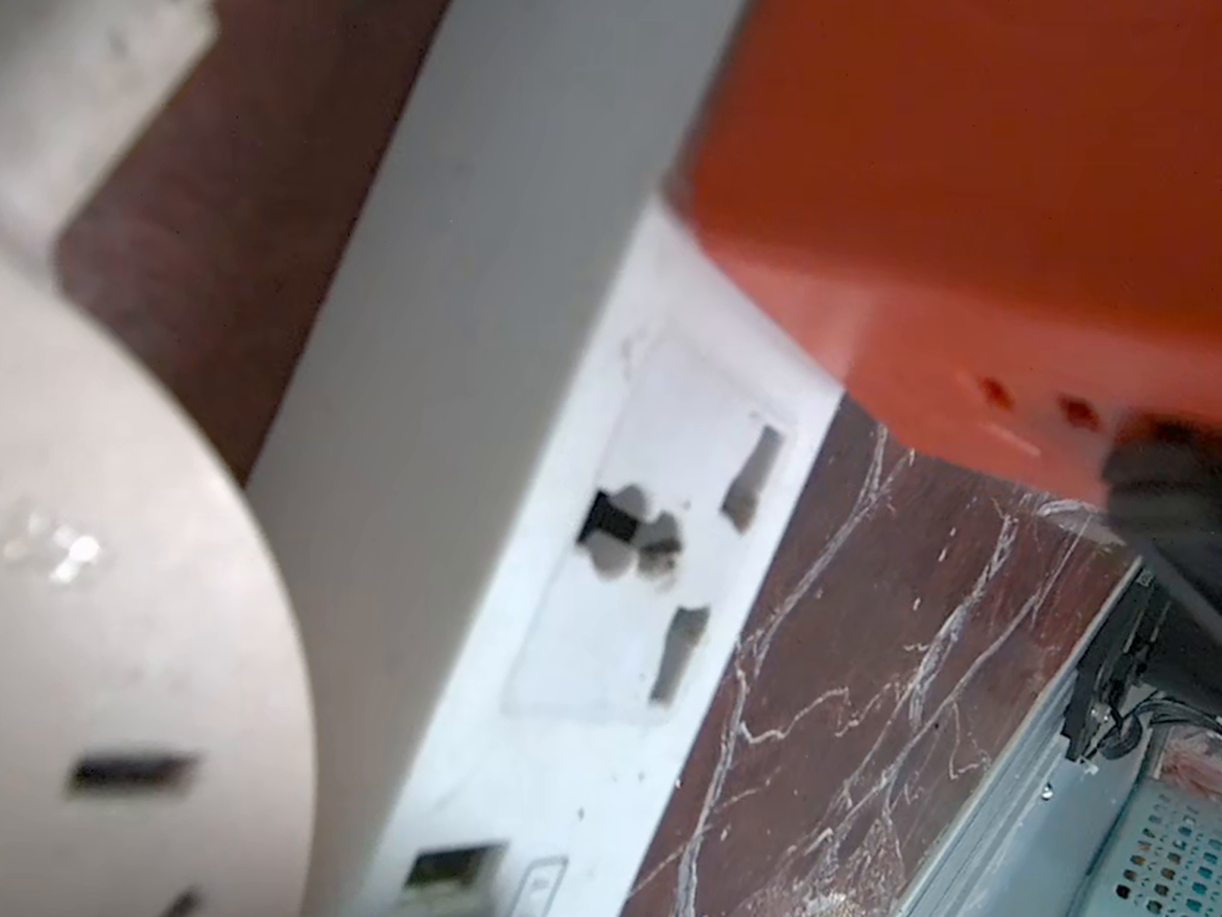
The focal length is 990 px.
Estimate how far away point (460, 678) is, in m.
0.077
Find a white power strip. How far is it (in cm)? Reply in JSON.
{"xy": [545, 435], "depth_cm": 7.6}
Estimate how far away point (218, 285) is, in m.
0.086
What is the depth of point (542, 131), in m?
0.082
